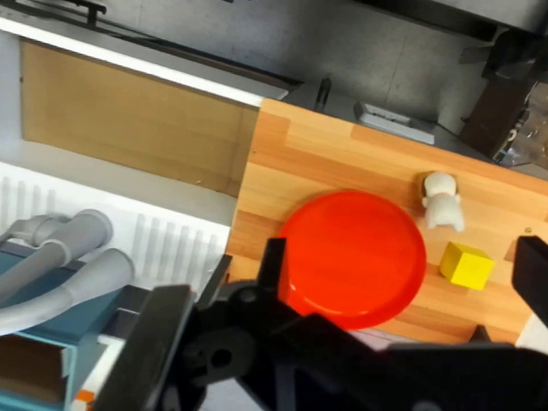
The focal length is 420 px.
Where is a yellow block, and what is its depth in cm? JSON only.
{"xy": [467, 264], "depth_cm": 49.0}
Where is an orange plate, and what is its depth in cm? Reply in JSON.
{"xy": [356, 249], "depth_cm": 51.6}
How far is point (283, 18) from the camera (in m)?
0.99
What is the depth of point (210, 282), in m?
0.49
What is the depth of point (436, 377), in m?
0.09
